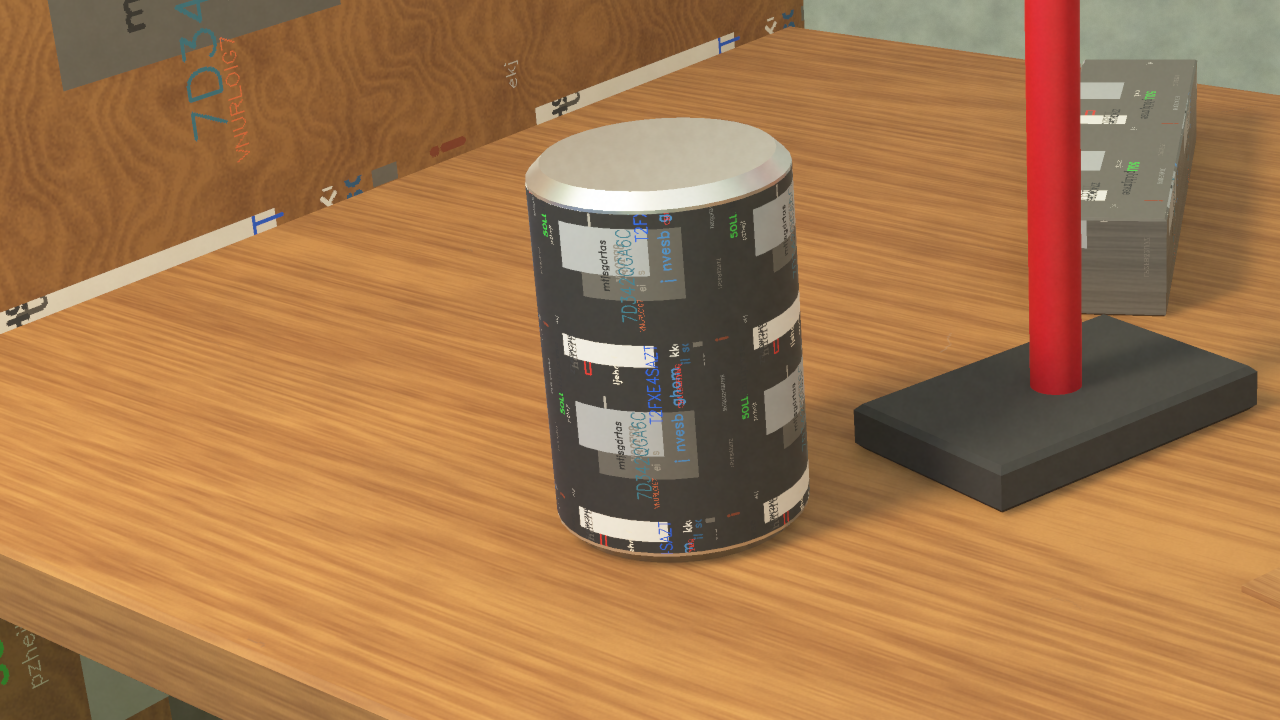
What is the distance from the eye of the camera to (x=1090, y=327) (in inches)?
30.39

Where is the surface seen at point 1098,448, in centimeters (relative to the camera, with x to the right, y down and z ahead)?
(13.4, 2.6, 70.2)

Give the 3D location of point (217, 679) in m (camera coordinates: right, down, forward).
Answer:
(-0.116, 0.088, 0.660)

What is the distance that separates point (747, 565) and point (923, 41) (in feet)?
9.51

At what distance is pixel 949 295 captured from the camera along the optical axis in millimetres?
848

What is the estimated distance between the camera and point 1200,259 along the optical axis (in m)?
0.86

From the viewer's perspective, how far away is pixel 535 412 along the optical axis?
2.560ft

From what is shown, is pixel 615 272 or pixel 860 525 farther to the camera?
pixel 860 525

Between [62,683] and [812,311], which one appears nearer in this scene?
[812,311]

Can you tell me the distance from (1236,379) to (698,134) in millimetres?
187

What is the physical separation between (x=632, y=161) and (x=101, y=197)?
1.052 ft

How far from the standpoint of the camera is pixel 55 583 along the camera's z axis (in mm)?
701

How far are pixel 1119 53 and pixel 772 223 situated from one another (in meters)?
2.93

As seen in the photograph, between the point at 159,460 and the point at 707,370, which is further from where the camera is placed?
the point at 159,460

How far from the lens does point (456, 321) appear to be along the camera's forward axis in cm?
86.1

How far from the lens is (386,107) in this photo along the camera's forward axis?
3.309 ft

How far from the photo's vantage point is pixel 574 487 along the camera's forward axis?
0.68m
